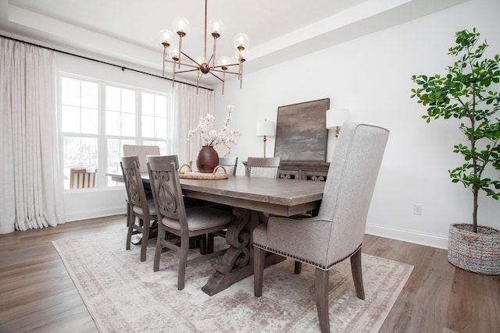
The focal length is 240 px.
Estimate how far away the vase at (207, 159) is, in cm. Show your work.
Edge pixels: (207, 145), (207, 173)
Actual size ≈ 28.2 cm
Size in the image = 173 - 145 = 28 px
Depth = focal length × actual size / size in the image = 240 × 28.2 / 28 = 241.7 cm
